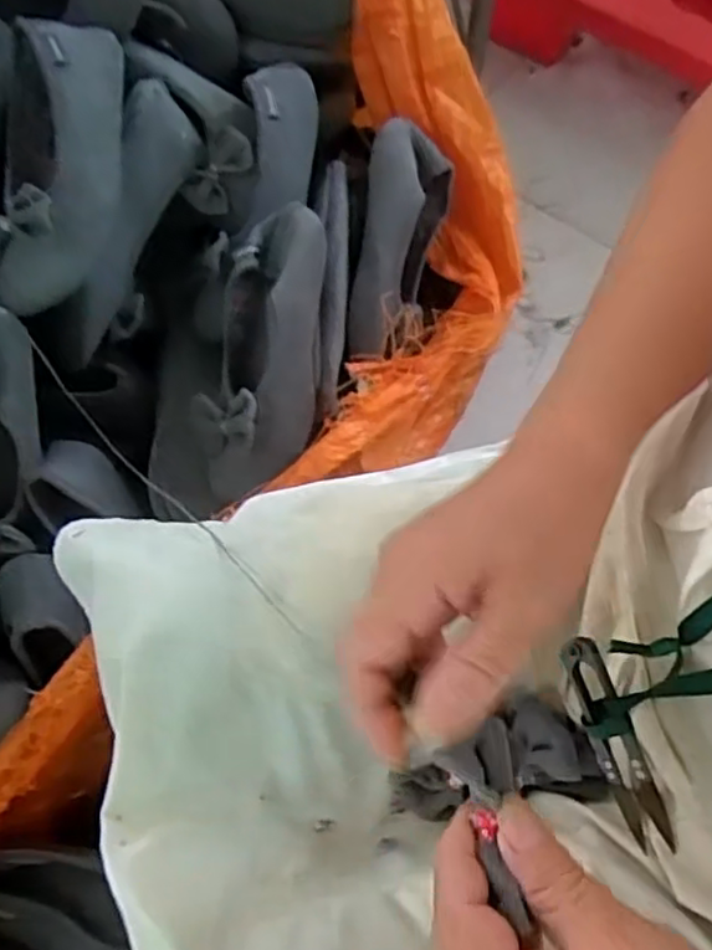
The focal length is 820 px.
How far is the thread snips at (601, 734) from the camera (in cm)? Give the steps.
Edges: (589, 639), (673, 852)
Physical size across the view ≈ 10.6 cm
Size in pixels = √((673 - 589)² + (852 - 639)²) = 229 px
Depth = focal length · physical size / size in pixels = 820 · 10.6 / 229 = 38.0 cm
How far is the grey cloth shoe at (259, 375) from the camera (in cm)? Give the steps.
Edges: (265, 220), (250, 494)
Physical size across the view ≈ 22.1 cm
Size in pixels = √((265 - 250)² + (494 - 220)²) = 274 px
Depth = focal length · physical size / size in pixels = 820 · 22.1 / 274 = 66.1 cm
